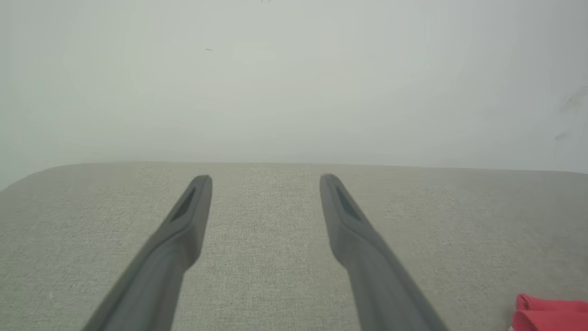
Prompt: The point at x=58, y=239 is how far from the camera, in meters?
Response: Depth: 0.265 meters.

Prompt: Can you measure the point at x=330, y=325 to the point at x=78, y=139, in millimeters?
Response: Looks like 652 millimeters.

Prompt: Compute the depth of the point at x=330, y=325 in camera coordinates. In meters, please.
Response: I'd say 0.213 meters.

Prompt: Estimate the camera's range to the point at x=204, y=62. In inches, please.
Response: The camera is 20.7 inches from the point at x=204, y=62.

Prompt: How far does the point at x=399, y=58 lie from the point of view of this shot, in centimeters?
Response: 56.4 centimeters, roughly.

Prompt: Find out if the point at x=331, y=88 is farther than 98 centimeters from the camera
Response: No.

